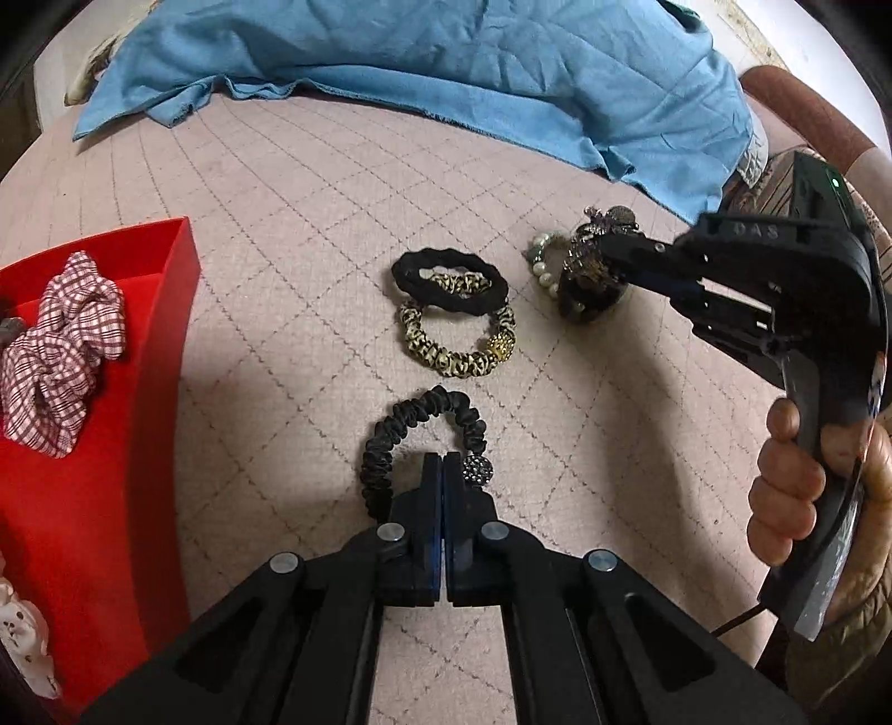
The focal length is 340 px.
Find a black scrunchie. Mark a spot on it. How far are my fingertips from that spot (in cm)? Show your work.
Where the fingertips would meet: at (442, 463), depth ~ 13.1 cm
Black scrunchie: at (422, 290), depth ~ 14.8 cm
Forward = object depth - fingertip depth = 14.8 - 13.1 = 1.7 cm
Right of the fingertips ~ -0.9 cm
Down from the fingertips ~ -7.2 cm
Straight-line distance = sqrt(forward**2 + right**2 + down**2) = sqrt(1.7**2 + (-0.9)**2 + (-7.2)**2) = 7.5 cm
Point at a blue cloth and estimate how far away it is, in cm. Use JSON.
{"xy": [552, 101], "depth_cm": 31.4}
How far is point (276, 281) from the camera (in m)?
0.148
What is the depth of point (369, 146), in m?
0.227
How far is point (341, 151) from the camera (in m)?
0.215
